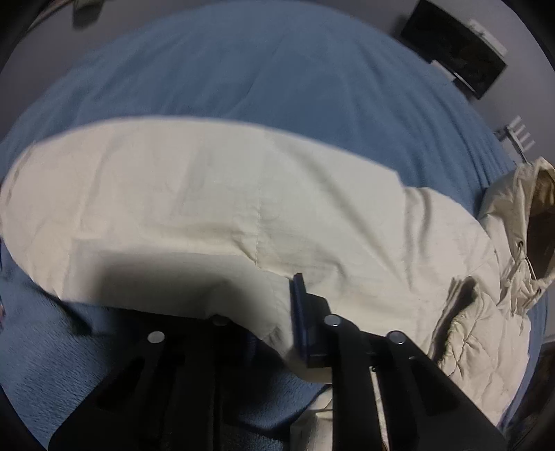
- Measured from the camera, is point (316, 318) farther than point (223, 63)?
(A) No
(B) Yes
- A
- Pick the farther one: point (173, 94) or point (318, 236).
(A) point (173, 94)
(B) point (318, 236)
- A
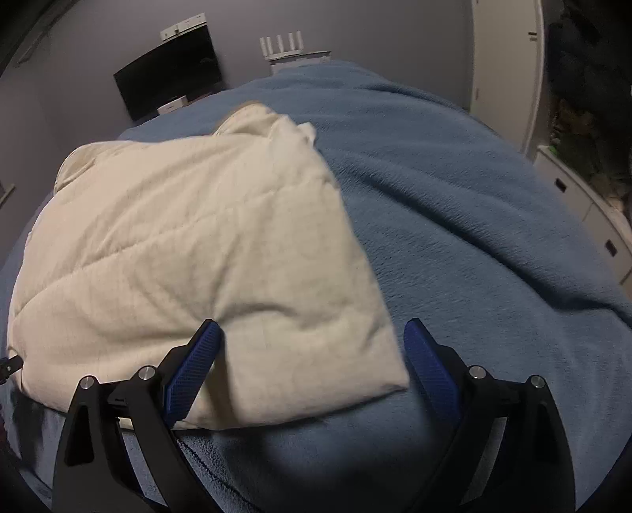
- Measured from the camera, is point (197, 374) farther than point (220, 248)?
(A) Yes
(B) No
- B
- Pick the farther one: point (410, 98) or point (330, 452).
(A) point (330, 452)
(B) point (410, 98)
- B
